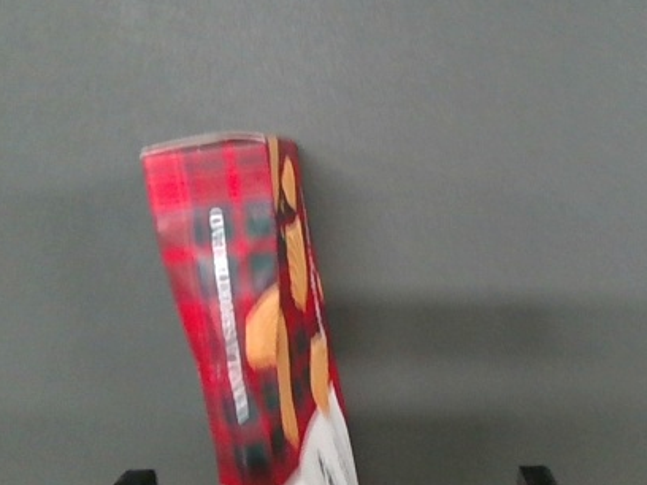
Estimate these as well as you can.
The spot at pixel (606, 192) appears at a camera distance of 30.1 cm.
The distance between the lens and the spot at pixel (519, 444) is 31.6 cm.
In this image, the spot at pixel (514, 387) is behind the spot at pixel (221, 175) by roughly 12.3 cm.
The estimated depth of the spot at pixel (300, 232) from the camera is 26.7 cm.
The spot at pixel (221, 175) and the spot at pixel (519, 444) are 22.5 cm apart.
The camera is separated from the spot at pixel (490, 194) by 30.1 cm.
From the viewpoint of this photo, the spot at pixel (406, 446) is 31.6 cm away.
The straight-line distance between the spot at pixel (490, 194) and the spot at pixel (514, 387) is 10.2 cm.
